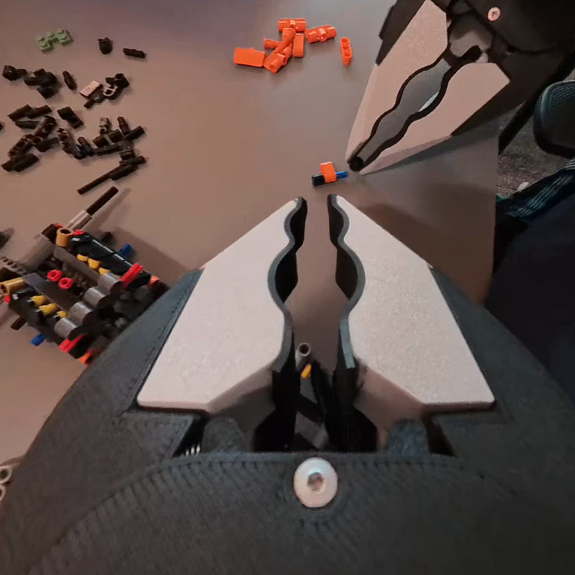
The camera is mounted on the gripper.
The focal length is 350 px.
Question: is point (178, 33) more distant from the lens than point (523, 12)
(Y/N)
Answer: Y

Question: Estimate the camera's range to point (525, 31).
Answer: 15.2 cm

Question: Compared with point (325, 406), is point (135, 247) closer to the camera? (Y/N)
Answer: N

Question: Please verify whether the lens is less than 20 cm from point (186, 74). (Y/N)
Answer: N

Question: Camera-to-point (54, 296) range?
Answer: 19.8 cm

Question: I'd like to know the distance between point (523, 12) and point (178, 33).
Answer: 26.6 cm

